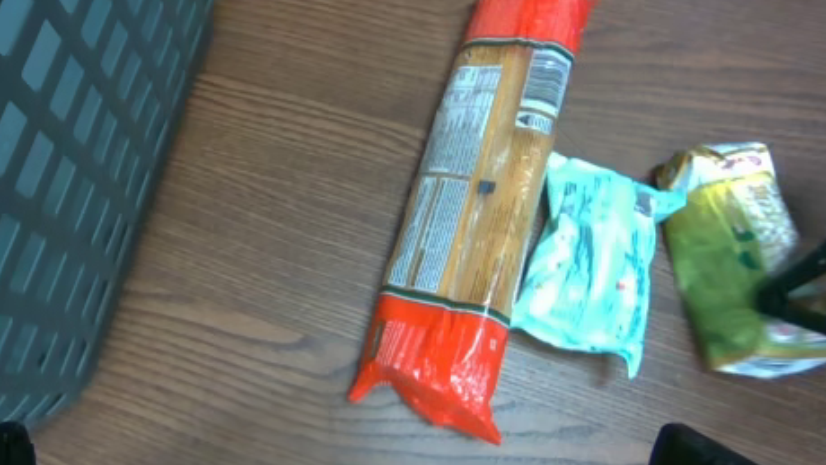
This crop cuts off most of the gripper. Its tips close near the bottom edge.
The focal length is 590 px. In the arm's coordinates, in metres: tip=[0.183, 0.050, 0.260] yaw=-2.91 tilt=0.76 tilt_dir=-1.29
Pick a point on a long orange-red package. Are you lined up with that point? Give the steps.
Long orange-red package: pixel (439, 331)
Where the gripper would land, going straight down: (345, 440)
Offset right in the picture ≈ 0.052 m
Offset up in the picture ≈ 0.060 m
Picture right, in the arm's axes = (cos(yaw), sin(yaw)) = (cos(-2.91), sin(-2.91)) = (-0.973, -0.230)
Picture up, in the arm's axes = (-sin(yaw), cos(yaw)) = (0.230, -0.973)
Move = offset right × picture right + offset up × picture up = 0.052 × (-0.973, -0.230) + 0.060 × (0.230, -0.973) = (-0.037, -0.070) m
Goal = tip + move = (0.183, 0.050) + (-0.037, -0.070) = (0.146, -0.020) m
Length of the move = √((-0.037)² + (-0.070)²) = 0.079 m
Lined up (within 0.02 m)? 0.079 ≥ 0.02, so no
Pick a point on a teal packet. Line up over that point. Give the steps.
Teal packet: pixel (586, 300)
Where the gripper would land, going straight down: (345, 440)
Offset right in the picture ≈ 0.139 m
Offset up in the picture ≈ 0.078 m
Picture right, in the arm's axes = (cos(yaw), sin(yaw)) = (cos(-2.91), sin(-2.91)) = (-0.973, -0.230)
Picture up, in the arm's axes = (-sin(yaw), cos(yaw)) = (0.230, -0.973)
Move = offset right × picture right + offset up × picture up = 0.139 × (-0.973, -0.230) + 0.078 × (0.230, -0.973) = (-0.117, -0.108) m
Goal = tip + move = (0.183, 0.050) + (-0.117, -0.108) = (0.066, -0.058) m
Length of the move = √((-0.117)² + (-0.108)²) = 0.159 m
Already lined up (within 0.02 m)? 0.159 ≥ 0.02, so no
